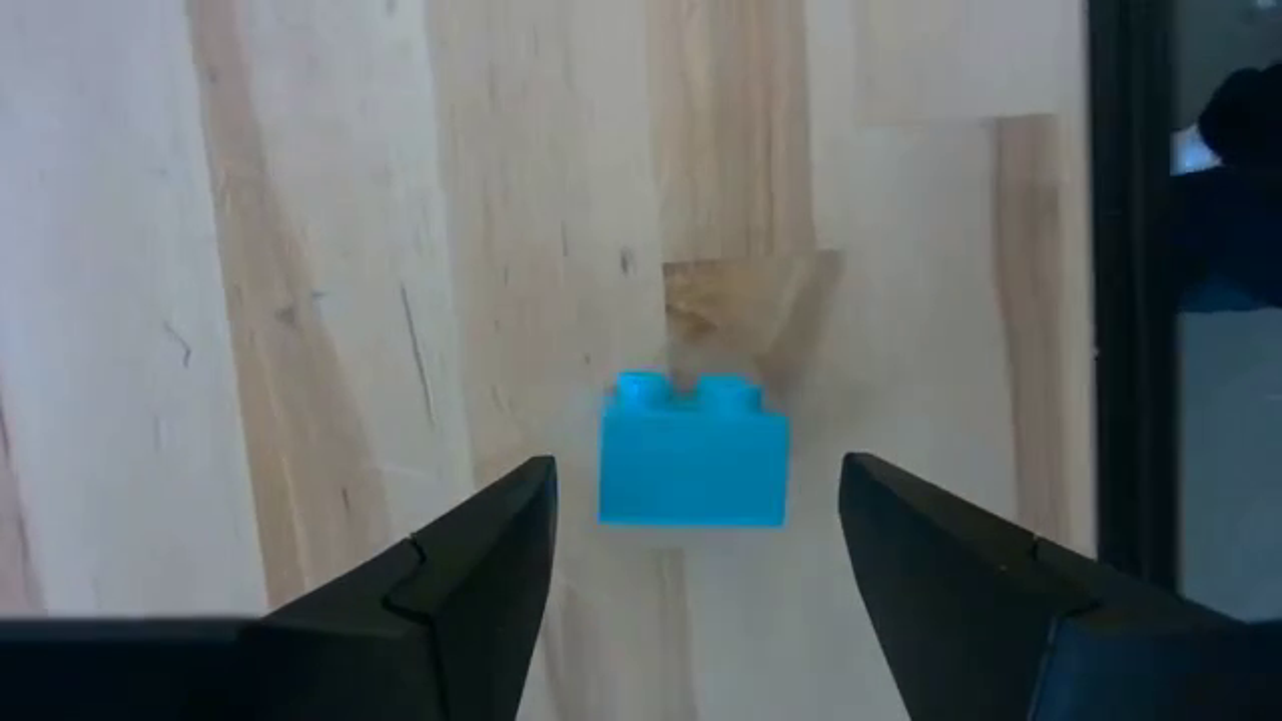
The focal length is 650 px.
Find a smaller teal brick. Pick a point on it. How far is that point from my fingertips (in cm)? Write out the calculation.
Where the fingertips would meet: pixel (706, 480), depth ~ 11.0 cm
Smaller teal brick: pixel (692, 447), depth ~ 11.5 cm
Ahead = object depth - fingertip depth = 11.5 - 11.0 = 0.5 cm
Right of the fingertips ~ -0.2 cm
Down from the fingertips ~ -0.5 cm
Distance = sqrt(ahead**2 + right**2 + down**2) = sqrt(0.5**2 + (-0.2)**2 + (-0.5)**2) = 0.7 cm
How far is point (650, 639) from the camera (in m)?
0.15
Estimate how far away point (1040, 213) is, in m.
0.15
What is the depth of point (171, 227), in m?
0.13
